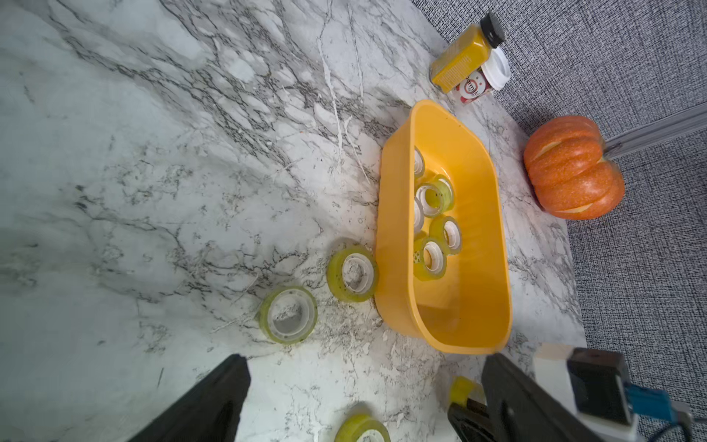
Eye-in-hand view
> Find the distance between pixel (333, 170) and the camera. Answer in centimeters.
Close to 25.1 cm.
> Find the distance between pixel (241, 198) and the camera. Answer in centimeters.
Close to 19.3 cm.
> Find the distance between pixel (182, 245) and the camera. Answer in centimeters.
Close to 16.4 cm.
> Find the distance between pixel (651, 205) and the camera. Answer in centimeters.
Close to 57.9 cm.
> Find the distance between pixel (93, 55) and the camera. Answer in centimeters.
Close to 15.9 cm.
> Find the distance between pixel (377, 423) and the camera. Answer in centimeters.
Close to 20.1 cm.
